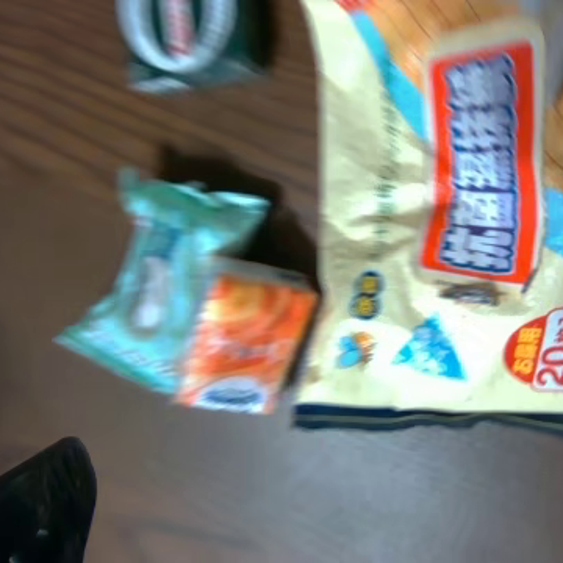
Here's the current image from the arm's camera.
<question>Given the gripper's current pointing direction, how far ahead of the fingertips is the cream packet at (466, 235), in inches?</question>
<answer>About 4 inches</answer>
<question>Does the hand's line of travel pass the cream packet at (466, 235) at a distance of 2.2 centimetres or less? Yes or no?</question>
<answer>No</answer>
